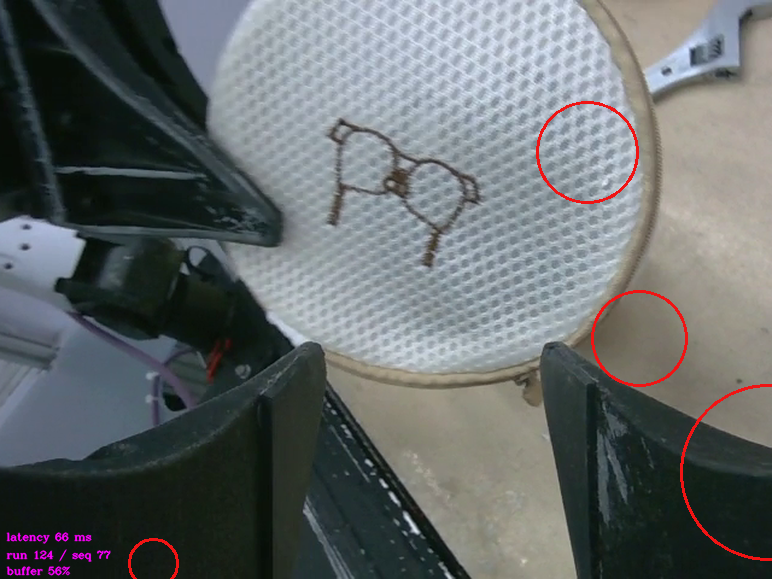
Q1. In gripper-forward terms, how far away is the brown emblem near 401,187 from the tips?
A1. 2.4 in in the pointing direction.

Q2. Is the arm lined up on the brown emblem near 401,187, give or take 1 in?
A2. Yes

